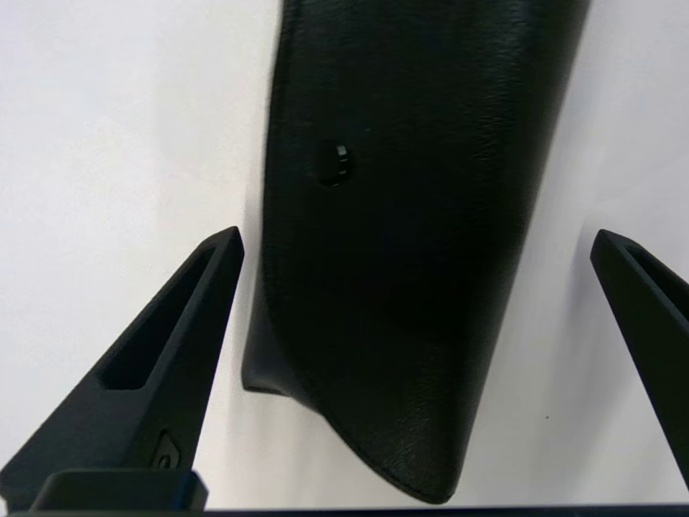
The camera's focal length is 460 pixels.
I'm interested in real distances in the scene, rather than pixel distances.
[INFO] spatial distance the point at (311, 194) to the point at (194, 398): 5 centimeters
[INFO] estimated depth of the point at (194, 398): 9 centimeters
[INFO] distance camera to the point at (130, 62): 13 centimeters
